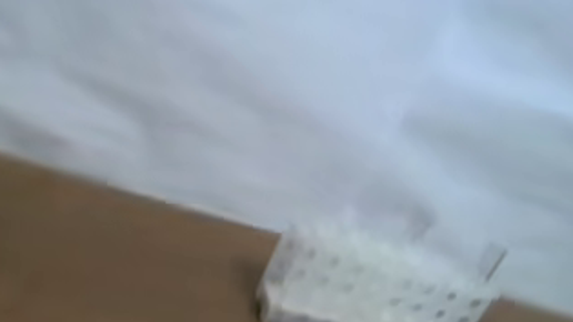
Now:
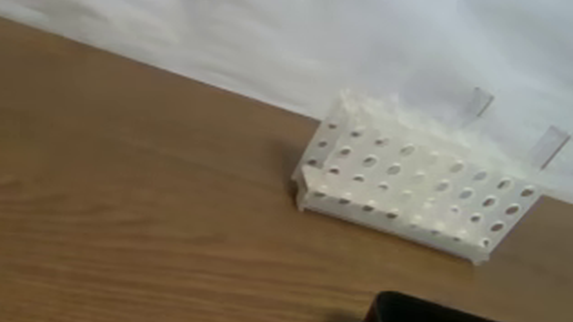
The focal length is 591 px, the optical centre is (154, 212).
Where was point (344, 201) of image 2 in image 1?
[305, 318]
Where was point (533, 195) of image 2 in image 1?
[482, 305]
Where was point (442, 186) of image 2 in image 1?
[396, 301]
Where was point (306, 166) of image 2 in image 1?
[268, 285]
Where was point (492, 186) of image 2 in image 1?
[441, 298]
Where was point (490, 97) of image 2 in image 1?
[435, 208]
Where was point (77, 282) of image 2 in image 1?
out of view
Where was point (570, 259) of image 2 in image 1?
out of view
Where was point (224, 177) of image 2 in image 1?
[189, 298]
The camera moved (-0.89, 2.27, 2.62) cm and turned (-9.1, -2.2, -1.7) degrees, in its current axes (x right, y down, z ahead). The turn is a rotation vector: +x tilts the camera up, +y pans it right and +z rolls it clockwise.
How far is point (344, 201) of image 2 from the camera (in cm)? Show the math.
Same point in image 1: (305, 318)
Lens distortion: small
Corrected for the turn = (305, 318) rotated by (9.1, 2.2, 1.7) degrees = (325, 228)
Parallax in y = 228 − 201 = 27 px
Pixels from centre = 228 − 212 = 16 px
Depth = (focal length × move down − pixels from centre × move ahead) / parallax = (591 × 2.27 − 16 × 2.62) / 27 = (1341.57 − 41.92) / 27 = 1299.65 / 27 = 48.1 cm
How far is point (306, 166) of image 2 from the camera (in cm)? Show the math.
Same point in image 1: (268, 285)
Lens distortion: small
Corrected for the turn = (268, 285) rotated by (9.1, 2.2, 1.7) degrees = (290, 195)
Parallax in y = 195 − 166 = 29 px
Pixels from centre = 195 − 212 = -17 px
Depth = (focal length × move down − pixels from centre × move ahead) / parallax = (591 × 2.27 − (-17) × 2.62) / 29 = (1341.57 − (-44.54)) / 29 = 1386.11 / 29 = 47.8 cm
